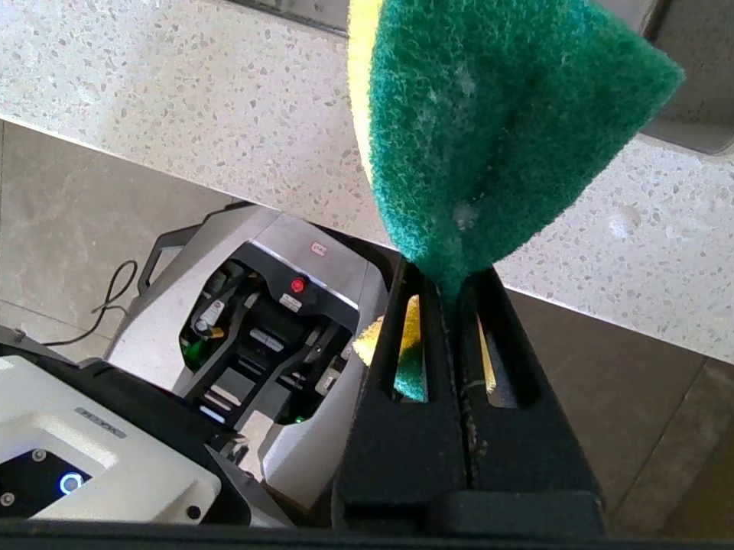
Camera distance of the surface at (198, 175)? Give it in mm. Around 297 mm.
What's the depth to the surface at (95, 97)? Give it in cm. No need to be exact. Around 29 cm.
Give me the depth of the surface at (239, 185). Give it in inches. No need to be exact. Around 12 in.
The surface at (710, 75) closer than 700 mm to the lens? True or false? True.
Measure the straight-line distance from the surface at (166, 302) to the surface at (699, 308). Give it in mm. Around 1079 mm.
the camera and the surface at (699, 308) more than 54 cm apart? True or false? False.
